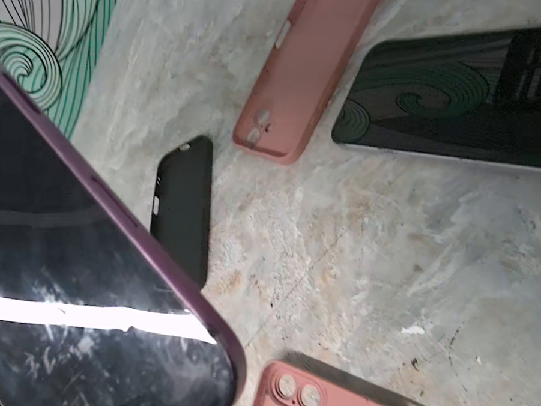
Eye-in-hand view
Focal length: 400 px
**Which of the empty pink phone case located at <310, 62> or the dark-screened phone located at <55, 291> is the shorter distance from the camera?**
dark-screened phone

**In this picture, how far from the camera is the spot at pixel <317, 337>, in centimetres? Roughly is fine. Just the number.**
27

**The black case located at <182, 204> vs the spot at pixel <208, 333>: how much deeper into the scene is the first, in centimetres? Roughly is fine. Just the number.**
31

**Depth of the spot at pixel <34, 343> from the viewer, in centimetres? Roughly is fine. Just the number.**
9

